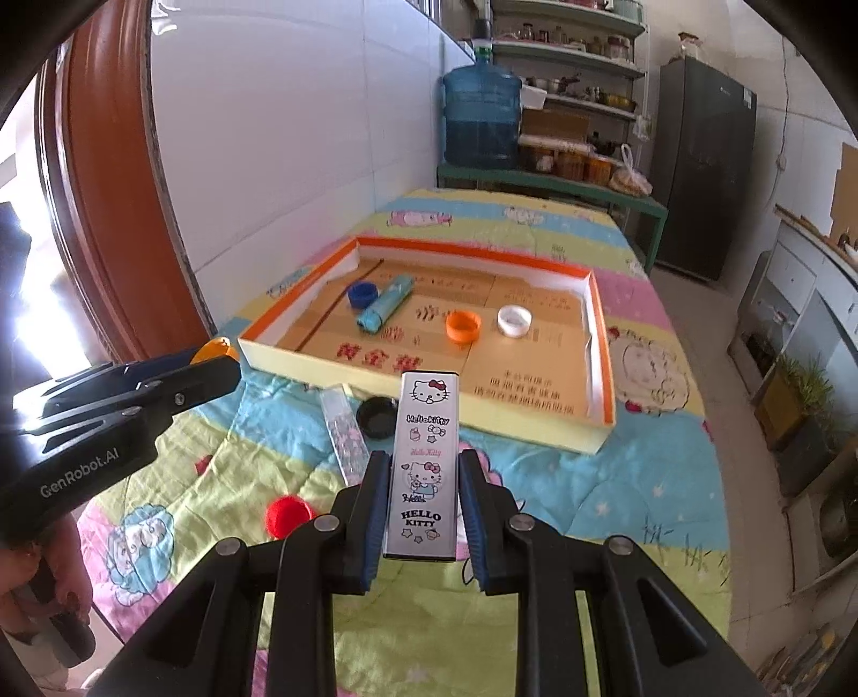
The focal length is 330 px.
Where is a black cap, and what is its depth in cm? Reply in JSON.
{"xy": [377, 417], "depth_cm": 22.6}
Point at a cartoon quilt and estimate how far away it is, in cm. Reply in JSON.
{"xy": [617, 499], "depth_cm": 18.2}
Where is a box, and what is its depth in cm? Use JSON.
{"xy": [537, 429], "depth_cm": 20.7}
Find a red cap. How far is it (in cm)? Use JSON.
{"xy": [288, 515], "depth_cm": 17.7}
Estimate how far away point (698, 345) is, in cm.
111.8
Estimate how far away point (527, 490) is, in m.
0.192
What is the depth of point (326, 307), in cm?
33.1
